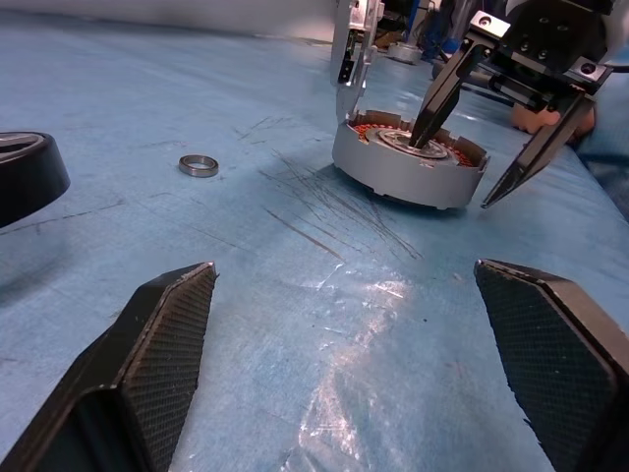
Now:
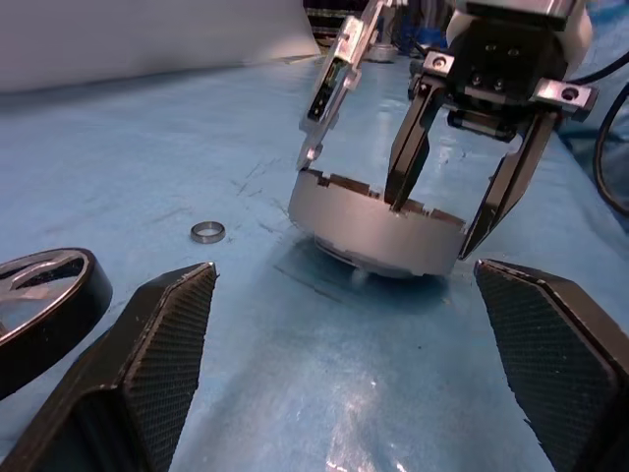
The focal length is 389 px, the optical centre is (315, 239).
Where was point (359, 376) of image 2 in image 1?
[351, 338]
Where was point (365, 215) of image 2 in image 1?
moved
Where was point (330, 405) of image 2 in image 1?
[313, 364]
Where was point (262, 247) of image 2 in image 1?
[258, 191]
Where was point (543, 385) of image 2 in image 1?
on the gripper
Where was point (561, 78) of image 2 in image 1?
moved
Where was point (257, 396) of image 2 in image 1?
[225, 339]
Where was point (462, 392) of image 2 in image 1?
[473, 375]
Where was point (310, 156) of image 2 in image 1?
moved
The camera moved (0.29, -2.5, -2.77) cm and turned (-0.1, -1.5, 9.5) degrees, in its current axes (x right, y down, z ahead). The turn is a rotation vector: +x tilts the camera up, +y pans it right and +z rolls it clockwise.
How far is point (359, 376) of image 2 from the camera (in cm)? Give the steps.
Same point in image 1: (351, 338)
Lens distortion: small
Without the rotation = (351, 338) rotated by (0.1, 1.5, -9.5) degrees = (377, 329)
Parallax in y = 329 − 376 = -47 px
Pixels from centre = 329 − 239 = 90 px
Depth = (focal length × move down − pixels from centre × move ahead) / parallax = (389 × (-2.5) − 90 × (-2.77)) / (-47) = (-972.5 − (-249.3)) / (-47) = -723.2 / (-47) = 15.4 cm
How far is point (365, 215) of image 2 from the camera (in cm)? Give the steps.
Same point in image 1: it moved, so can't triangulate
Depth by eye ≈ 17.6 cm
